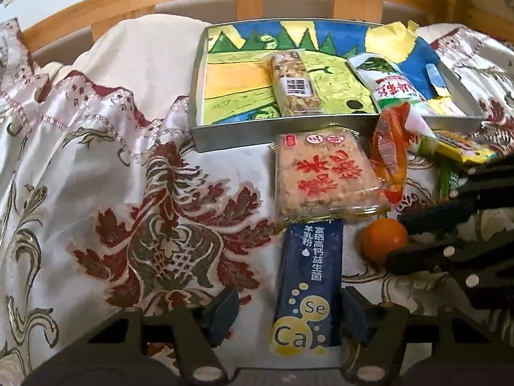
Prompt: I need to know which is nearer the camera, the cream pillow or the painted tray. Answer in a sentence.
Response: Out of the cream pillow and the painted tray, closest to the camera is the painted tray.

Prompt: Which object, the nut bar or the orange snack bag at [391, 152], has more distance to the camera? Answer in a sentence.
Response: Comparing the orange snack bag at [391, 152] and the nut bar, the more distant object is the nut bar.

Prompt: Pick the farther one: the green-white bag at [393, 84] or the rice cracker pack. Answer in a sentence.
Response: Of the green-white bag at [393, 84] and the rice cracker pack, the one with the larger depth is the green-white bag.

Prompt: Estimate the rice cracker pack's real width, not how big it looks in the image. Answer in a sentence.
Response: The rice cracker pack is approximately 7.7 centimetres in width.

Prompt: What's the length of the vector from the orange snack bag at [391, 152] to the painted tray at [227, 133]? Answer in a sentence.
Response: The distance from the orange snack bag at [391, 152] to the painted tray is 15.2 centimetres.

